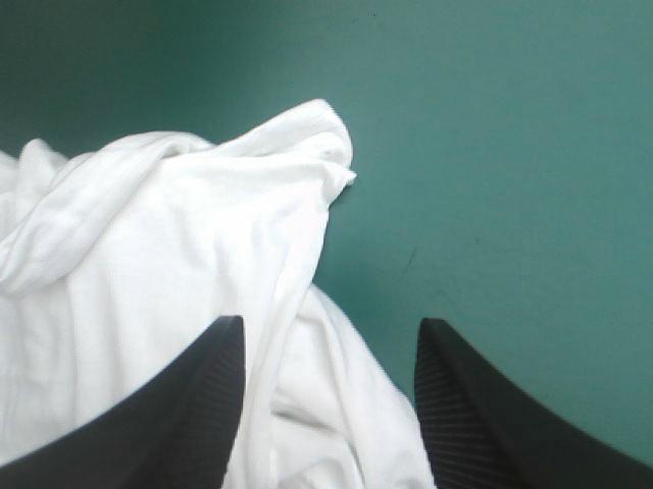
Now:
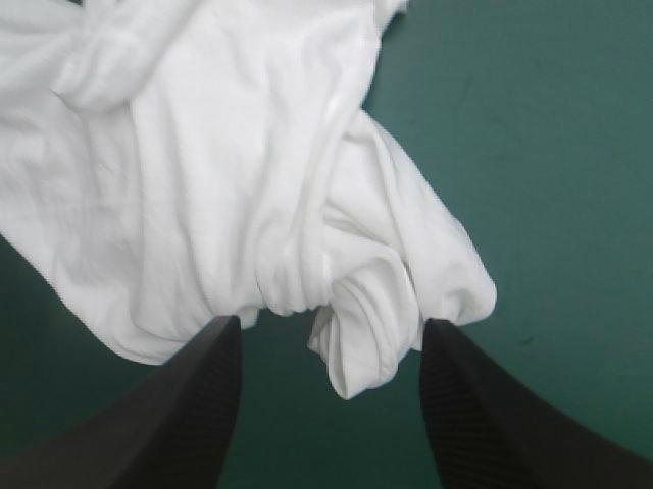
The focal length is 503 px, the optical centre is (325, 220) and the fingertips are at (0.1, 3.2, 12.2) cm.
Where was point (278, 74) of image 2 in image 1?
[226, 254]
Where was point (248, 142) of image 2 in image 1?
[194, 326]
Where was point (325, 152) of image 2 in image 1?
[275, 338]
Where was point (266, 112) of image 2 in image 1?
[214, 294]
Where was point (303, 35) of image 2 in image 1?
[253, 212]
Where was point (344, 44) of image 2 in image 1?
[293, 220]
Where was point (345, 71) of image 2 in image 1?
[294, 248]
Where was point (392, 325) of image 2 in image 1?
out of view
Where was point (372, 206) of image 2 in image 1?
[321, 392]
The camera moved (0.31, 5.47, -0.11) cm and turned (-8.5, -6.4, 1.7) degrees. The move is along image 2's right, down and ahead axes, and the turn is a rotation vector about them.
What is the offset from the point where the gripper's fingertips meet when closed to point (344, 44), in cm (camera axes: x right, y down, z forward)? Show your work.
In image 1: (293, 220)
Lens distortion: small
Without the rotation = (293, 220) rotated by (8.5, 6.4, -1.7) degrees = (348, 145)
Disparity in y = 145 − 44 = 101 px
Pixels from centre = 145 − 220 = -75 px
Depth = (focal length × move down − pixels from centre × move ahead) ÷ disparity = (503 × 5.47 − (-75) × (-0.11)) ÷ 101 = (2751.41 − 8.25) ÷ 101 = 2743.16 ÷ 101 = 27.2 cm
Right of the camera = (x − centre x) × depth ÷ focal length = (344 − 325) × 27.2 ÷ 503 = 1.0 cm
Down from the camera = (y − centre y) × depth ÷ focal length = (44 − 220) × 27.2 ÷ 503 = -9.5 cm
From the fingertips = (right, down, depth) − fingertips = (1.0, -9.5, 27.2) − (0.1, 3.2, 12.2) = (0.9, -12.7, 15.0) cm
Would closing now pinch that exact spot? no
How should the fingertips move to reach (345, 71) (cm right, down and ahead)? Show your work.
In image 1: (294, 248)
Lens distortion: small
Without the rotation = (294, 248) rotated by (8.5, 6.4, -1.7) degrees = (350, 173)
Disparity in y = 173 − 71 = 102 px
Pixels from centre = 173 − 220 = -47 px
Depth = (focal length × move down − pixels from centre × move ahead) ÷ disparity = (503 × 5.47 − (-47) × (-0.11)) ÷ 102 = (2751.41 − 5.17) ÷ 102 = 2746.24 ÷ 102 = 26.9 cm
Right of the camera = (x − centre x) × depth ÷ focal length = (345 − 325) × 26.9 ÷ 503 = 1.1 cm
Down from the camera = (y − centre y) × depth ÷ focal length = (71 − 220) × 26.9 ÷ 503 = -8.0 cm
From the fingertips = (right, down, depth) − fingertips = (1.1, -8.0, 26.9) − (0.1, 3.2, 12.2) = (1.0, -11.2, 14.7) cm
Would closing now pinch that exact spot? no
